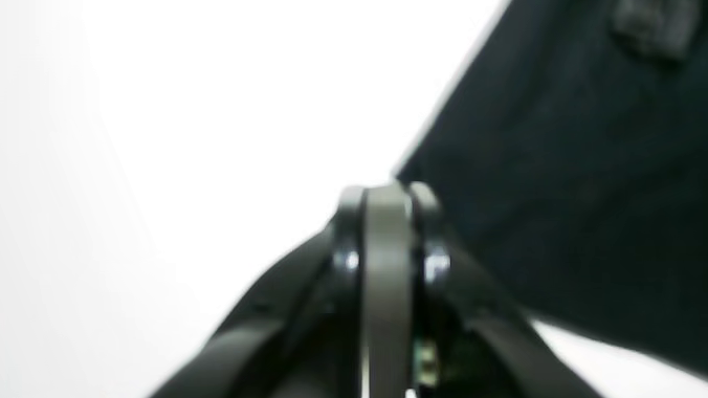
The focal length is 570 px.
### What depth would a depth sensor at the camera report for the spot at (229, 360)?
The spot at (229, 360) sits about 7.3 centimeters away.

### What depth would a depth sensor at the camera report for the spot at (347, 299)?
The spot at (347, 299) sits about 9.1 centimeters away.

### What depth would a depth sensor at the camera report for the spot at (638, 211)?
The spot at (638, 211) sits about 21.8 centimeters away.

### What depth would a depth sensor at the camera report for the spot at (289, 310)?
The spot at (289, 310) sits about 8.3 centimeters away.

